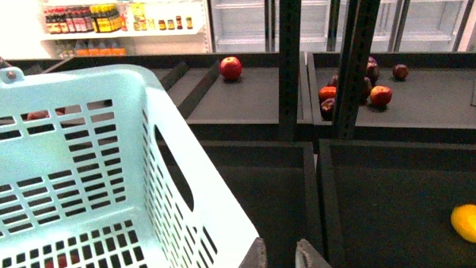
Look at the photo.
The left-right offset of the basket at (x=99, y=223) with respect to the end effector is two hundred four millimetres to the left.
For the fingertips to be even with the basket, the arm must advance two hundred thirty-nine millimetres.
